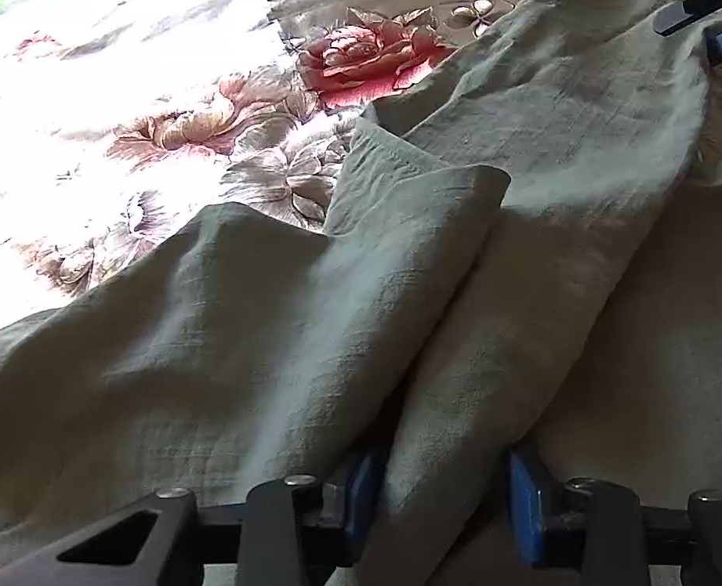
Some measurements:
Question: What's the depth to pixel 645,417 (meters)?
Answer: Roughly 0.159 meters

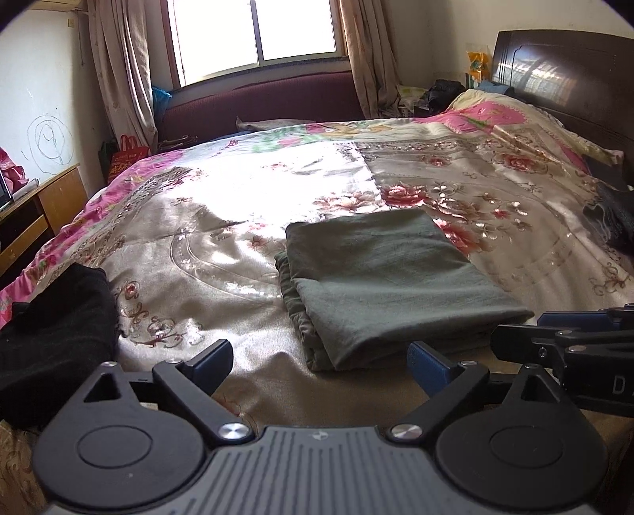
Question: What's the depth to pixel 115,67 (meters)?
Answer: Roughly 1.470 meters

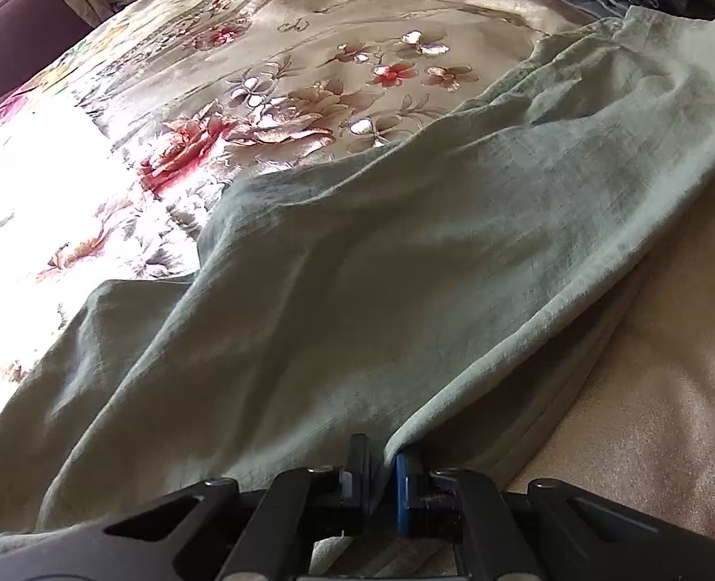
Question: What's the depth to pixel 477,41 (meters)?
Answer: Roughly 0.340 meters

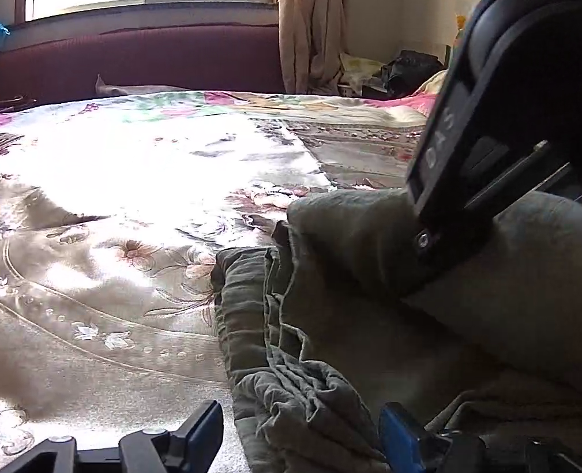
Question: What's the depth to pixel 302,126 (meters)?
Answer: Roughly 0.828 meters

